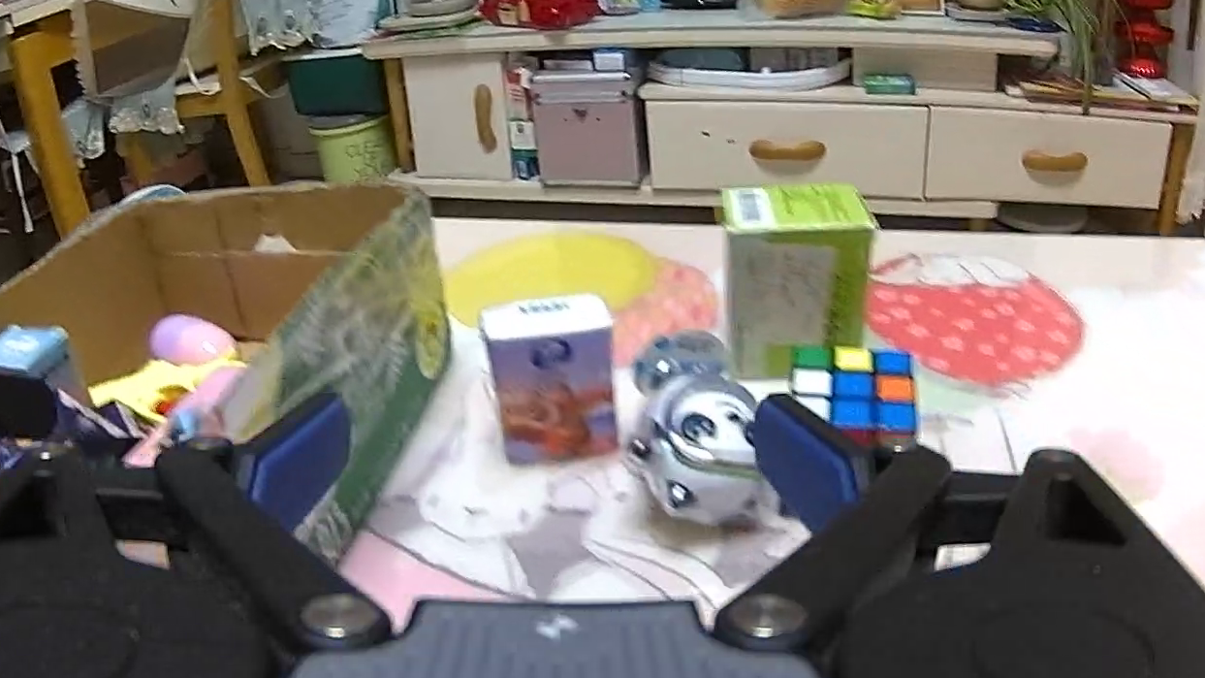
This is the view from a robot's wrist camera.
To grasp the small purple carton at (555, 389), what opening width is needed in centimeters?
4.7
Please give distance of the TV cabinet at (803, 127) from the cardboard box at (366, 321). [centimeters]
105.2
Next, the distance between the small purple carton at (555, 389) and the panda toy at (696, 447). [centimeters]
6.1
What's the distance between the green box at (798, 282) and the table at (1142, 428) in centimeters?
18.6
